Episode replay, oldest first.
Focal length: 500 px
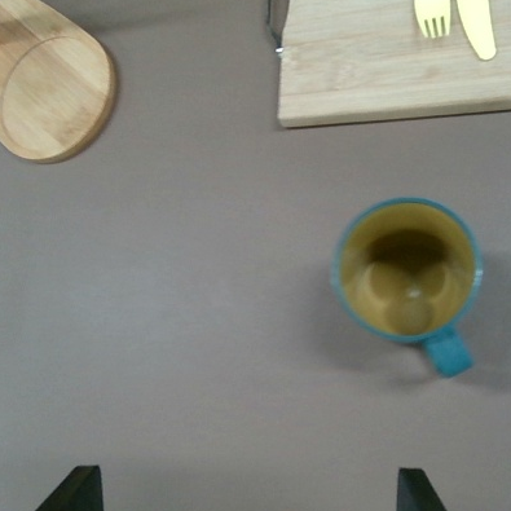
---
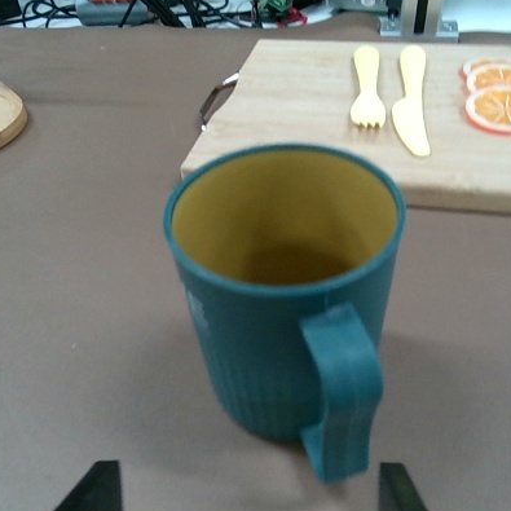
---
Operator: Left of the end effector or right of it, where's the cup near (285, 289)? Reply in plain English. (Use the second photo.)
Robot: To line up with the cup near (285, 289), the gripper must shift right.
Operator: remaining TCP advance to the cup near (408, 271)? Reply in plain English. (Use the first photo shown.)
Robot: The gripper's remaining advance to be level with the cup near (408, 271) is 21.4 centimetres.
